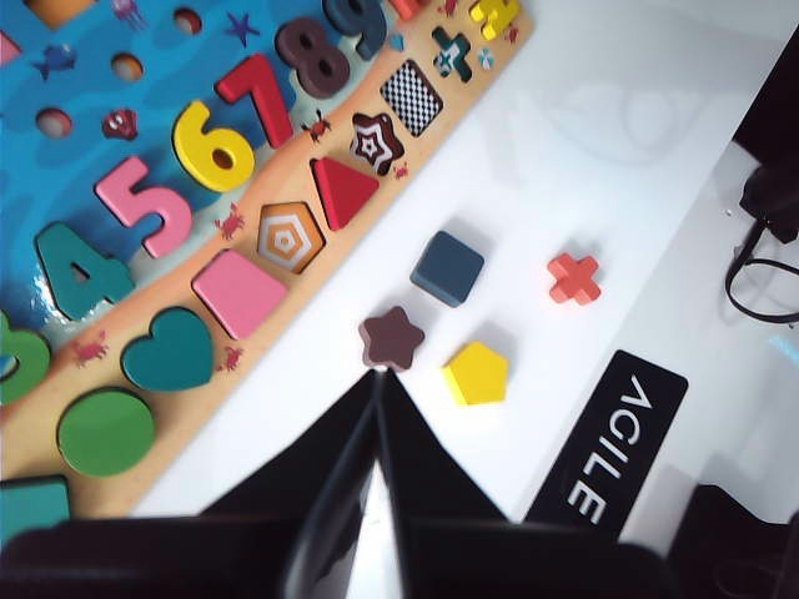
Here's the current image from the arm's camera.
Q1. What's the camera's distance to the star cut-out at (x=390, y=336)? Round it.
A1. around 11 inches

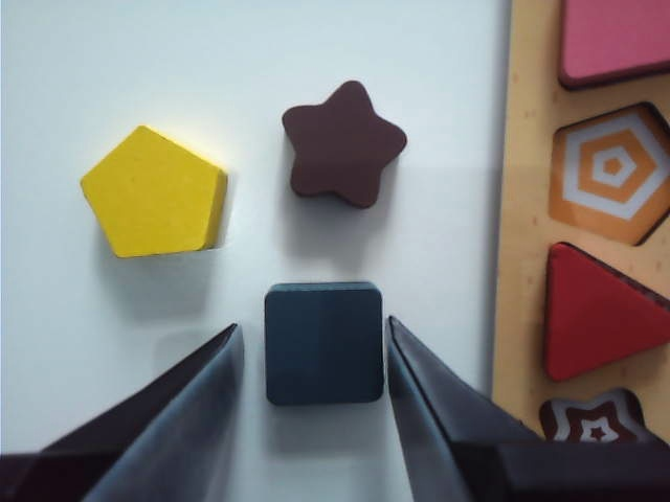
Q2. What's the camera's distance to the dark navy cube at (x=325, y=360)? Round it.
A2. around 5 inches

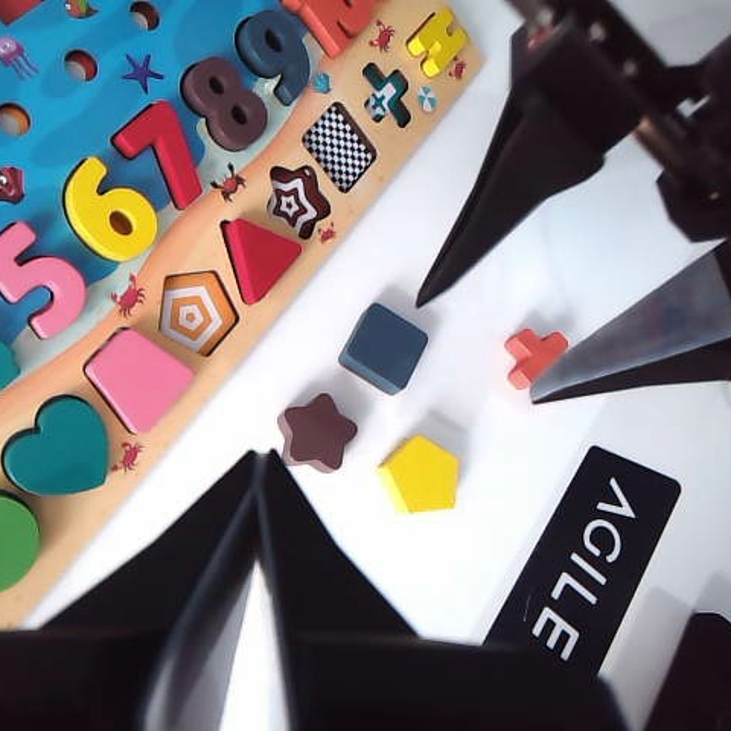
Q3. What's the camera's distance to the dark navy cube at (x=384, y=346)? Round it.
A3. around 12 inches

